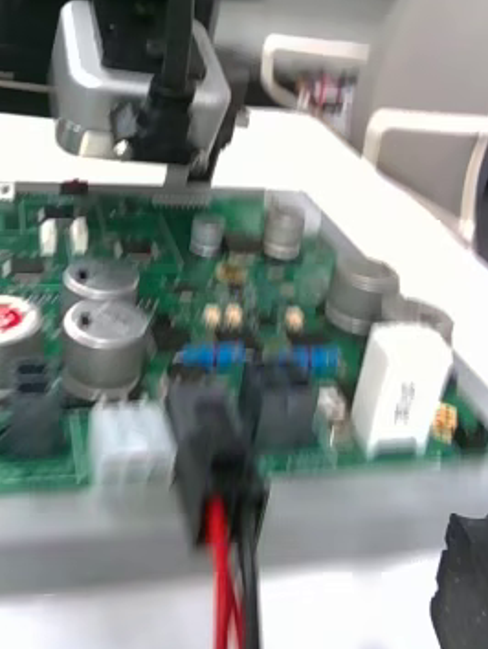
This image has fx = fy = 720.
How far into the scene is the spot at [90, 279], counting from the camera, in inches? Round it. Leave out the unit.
7
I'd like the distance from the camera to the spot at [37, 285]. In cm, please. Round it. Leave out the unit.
19
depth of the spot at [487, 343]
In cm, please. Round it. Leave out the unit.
52
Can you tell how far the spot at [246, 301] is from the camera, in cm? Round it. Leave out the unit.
20
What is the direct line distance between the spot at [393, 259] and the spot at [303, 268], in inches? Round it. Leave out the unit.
16
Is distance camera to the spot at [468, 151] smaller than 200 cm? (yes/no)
Yes.
